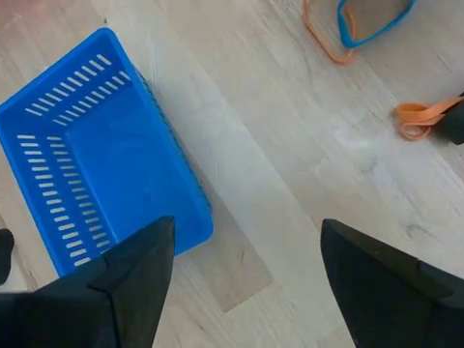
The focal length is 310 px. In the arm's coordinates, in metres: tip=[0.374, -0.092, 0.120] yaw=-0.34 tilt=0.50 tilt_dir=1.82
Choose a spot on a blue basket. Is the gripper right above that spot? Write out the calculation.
Blue basket: at (95, 184)
Spot straight below the gripper: (285, 209)
Gap right in the image ≈ -0.158 m
Gap up in the image ≈ 0.019 m
Image right, in the arm's axes = (cos(yaw), sin(yaw)) = (cos(-0.34), sin(-0.34)) = (0.943, -0.333)
Image up, in the arm's axes = (-sin(yaw), cos(yaw)) = (0.333, 0.943)
Move = gap right × image right + gap up × image up = -0.158 × (0.943, -0.333) + 0.019 × (0.333, 0.943) = (-0.143, 0.071) m
Goal = tip + move = (0.374, -0.092) + (-0.143, 0.071) = (0.231, -0.021) m
Length of the move = √((-0.143)² + 0.071²) = 0.160 m
Lined up (within 0.02 m)? 0.160 ≥ 0.02, so no
